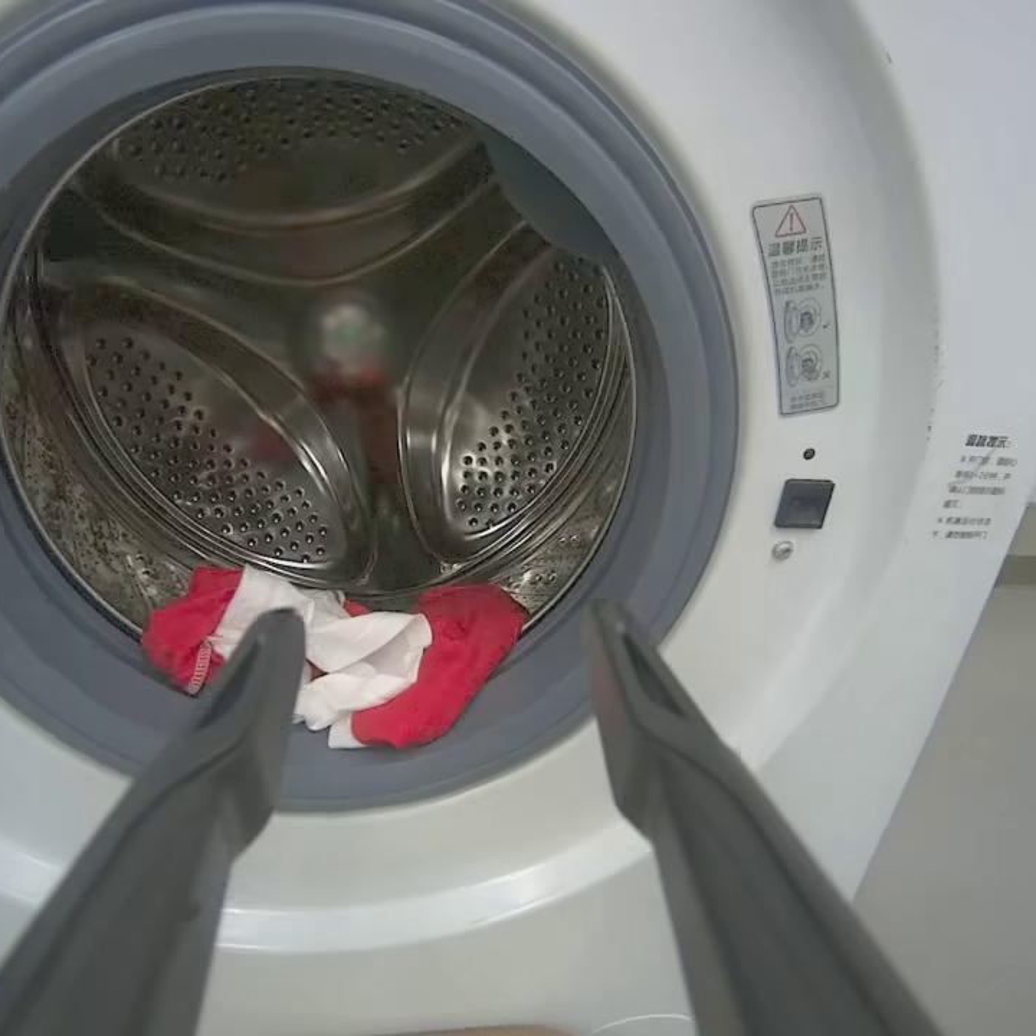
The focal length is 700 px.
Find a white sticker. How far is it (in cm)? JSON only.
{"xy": [787, 220], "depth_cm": 23.8}
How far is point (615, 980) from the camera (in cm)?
37.9
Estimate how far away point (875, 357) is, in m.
0.262
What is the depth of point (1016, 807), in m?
0.725
